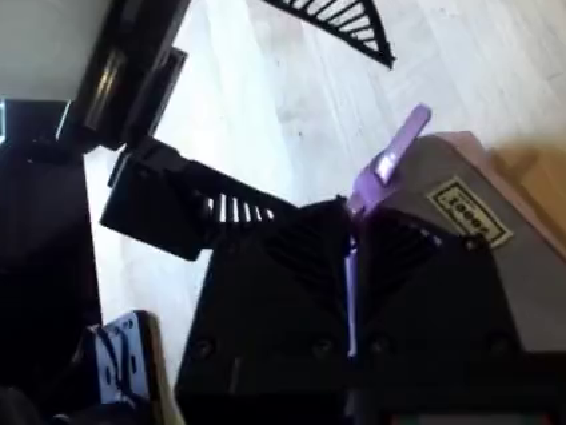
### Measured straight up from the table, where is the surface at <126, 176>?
143 mm

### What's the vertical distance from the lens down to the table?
280 mm

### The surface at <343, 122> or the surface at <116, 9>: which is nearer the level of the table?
the surface at <343, 122>

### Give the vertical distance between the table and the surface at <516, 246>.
66 mm

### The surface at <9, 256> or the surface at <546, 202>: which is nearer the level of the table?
the surface at <546, 202>

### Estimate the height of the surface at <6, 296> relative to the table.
18 mm

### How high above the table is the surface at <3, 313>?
19 mm

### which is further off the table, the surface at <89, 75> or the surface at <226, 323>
the surface at <226, 323>

